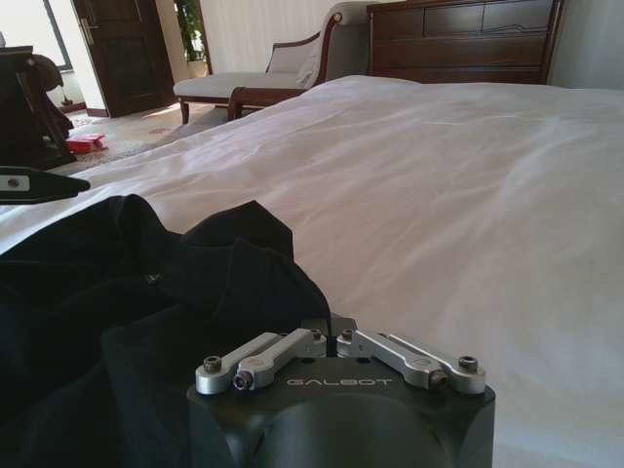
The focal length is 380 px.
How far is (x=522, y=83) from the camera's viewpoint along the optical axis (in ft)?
7.360

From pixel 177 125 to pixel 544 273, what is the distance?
381.7 centimetres

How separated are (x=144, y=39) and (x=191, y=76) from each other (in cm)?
76.3

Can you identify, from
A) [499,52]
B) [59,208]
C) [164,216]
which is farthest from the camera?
[499,52]

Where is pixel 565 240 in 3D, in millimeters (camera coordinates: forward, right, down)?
(347, 236, 4)

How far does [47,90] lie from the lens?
114.93 inches

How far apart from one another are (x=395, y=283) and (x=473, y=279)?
64 millimetres

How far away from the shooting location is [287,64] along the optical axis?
341.6 cm

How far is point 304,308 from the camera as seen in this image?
0.738 feet

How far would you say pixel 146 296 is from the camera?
28.0cm

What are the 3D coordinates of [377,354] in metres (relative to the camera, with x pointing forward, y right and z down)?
(0.141, 0.026, 0.044)

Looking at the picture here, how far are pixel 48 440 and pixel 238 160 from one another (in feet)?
1.548

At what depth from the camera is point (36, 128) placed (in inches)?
111.38

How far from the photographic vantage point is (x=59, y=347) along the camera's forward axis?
24.9 centimetres

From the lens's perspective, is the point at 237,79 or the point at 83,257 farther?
the point at 237,79

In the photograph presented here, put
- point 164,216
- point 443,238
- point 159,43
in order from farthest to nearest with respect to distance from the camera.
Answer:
point 159,43, point 164,216, point 443,238

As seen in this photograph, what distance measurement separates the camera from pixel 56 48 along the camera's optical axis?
14.063 ft

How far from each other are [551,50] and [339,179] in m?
2.269

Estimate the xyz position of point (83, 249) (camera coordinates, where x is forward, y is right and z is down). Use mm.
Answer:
(318, -187, 11)

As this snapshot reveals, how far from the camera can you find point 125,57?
4.189 meters

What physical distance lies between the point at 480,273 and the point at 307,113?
63.7 cm

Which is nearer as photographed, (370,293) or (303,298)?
(303,298)

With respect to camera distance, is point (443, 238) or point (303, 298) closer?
point (303, 298)
